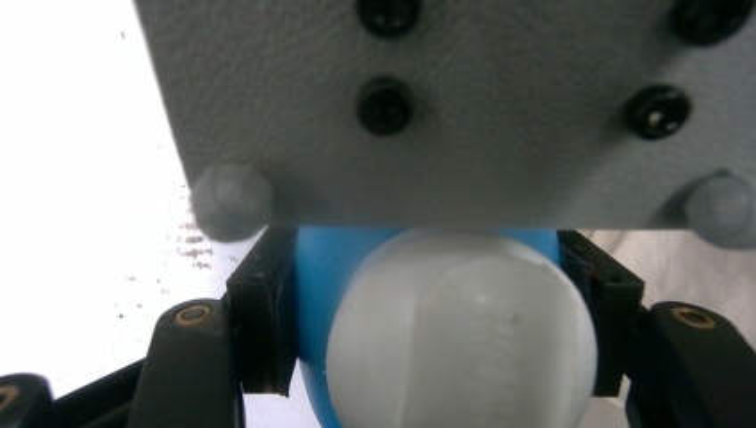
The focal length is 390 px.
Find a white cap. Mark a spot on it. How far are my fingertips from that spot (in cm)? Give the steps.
Where the fingertips would meet: at (411, 240), depth ≈ 11.4 cm
White cap: at (459, 334), depth ≈ 5.4 cm
Forward = object depth − fingertip depth = 5.4 − 11.4 = -6.0 cm
Right of the fingertips ≈ 0.2 cm
Down from the fingertips ≈ 0.9 cm
Total distance = √(forward² + right² + down²) = √((-6.0)² + 0.2² + 0.9²) = 6.1 cm
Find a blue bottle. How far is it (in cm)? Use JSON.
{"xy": [316, 286], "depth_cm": 7.9}
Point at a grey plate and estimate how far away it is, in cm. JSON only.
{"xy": [428, 98], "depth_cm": 4.4}
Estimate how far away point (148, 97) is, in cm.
32.9
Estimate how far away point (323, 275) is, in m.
0.078
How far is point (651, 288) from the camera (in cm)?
34.1
